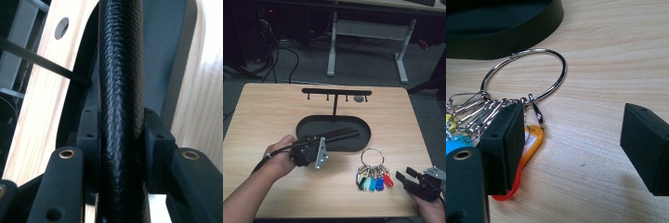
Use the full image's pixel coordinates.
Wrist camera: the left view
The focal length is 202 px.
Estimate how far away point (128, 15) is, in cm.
10.1
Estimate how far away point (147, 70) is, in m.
0.24
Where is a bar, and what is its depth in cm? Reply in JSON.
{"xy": [122, 70], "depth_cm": 9.2}
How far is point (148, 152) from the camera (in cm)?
8.2
